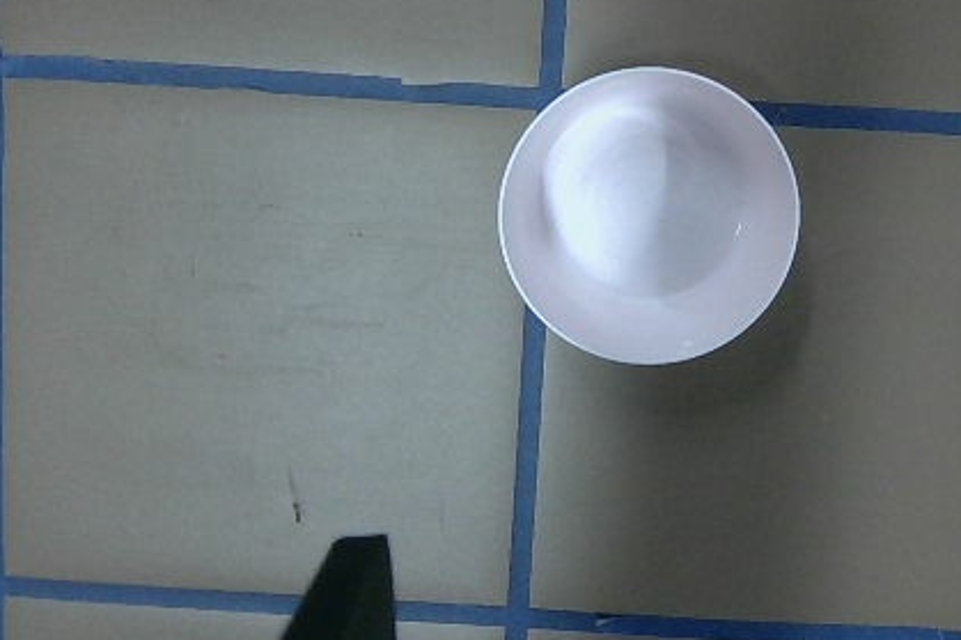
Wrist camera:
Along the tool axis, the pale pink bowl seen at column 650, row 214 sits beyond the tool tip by 31 centimeters.
